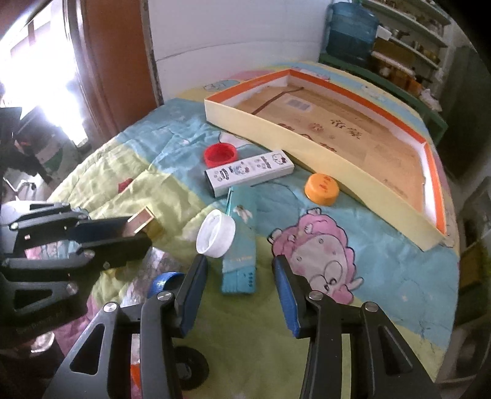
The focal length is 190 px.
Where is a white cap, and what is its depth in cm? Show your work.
Position in the image: (217, 230)
Edges: (209, 256), (223, 213)
Span in the image = √((223 − 209)² + (256 − 213)²) = 45 px
Physical span ≈ 2.9 cm
Distance from the camera = focal length × physical span / span in the image = 190 × 2.9 / 45 = 12.2 cm
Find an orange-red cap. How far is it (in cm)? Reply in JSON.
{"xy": [321, 187], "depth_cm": 14.7}
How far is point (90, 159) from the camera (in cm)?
18.7
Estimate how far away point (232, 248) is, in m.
0.12
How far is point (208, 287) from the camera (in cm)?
11.6
